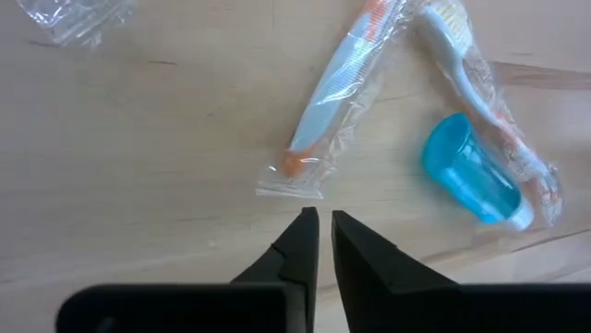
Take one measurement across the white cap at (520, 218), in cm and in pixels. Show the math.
Real span ≈ 1.7 cm
Opposite edges: (515, 228), (530, 203)
Span in pixels = √((530 - 515)² + (228 - 203)²) = 29 px
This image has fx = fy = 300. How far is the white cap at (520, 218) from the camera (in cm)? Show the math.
Depth = focal length · real span / span in pixels = 300 · 1.7 / 29 = 17.6 cm
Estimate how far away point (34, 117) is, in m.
0.09
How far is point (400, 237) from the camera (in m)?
0.17
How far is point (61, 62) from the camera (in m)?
0.09
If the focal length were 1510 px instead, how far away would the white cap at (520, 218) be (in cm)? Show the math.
Depth = focal length · real span / span in pixels = 1510 · 1.7 / 29 = 88.5 cm
